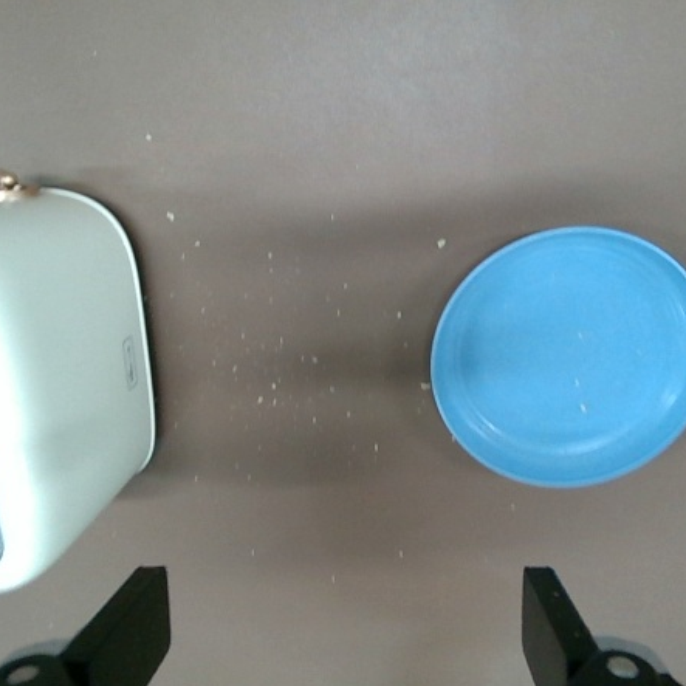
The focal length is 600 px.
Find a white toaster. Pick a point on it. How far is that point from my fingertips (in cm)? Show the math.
Where the fingertips would meet: pixel (348, 578), depth ≈ 16.4 cm
White toaster: pixel (27, 377), depth ≈ 32.8 cm
Forward = object depth - fingertip depth = 32.8 - 16.4 = 16.4 cm
Right of the fingertips ≈ -18.7 cm
Down from the fingertips ≈ -4.8 cm
Distance = √(forward² + right² + down²) = √(16.4² + (-18.7)² + (-4.8)²) = 25.3 cm
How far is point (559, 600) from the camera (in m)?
0.13
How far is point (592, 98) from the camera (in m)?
0.39
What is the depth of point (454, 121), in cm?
40.0
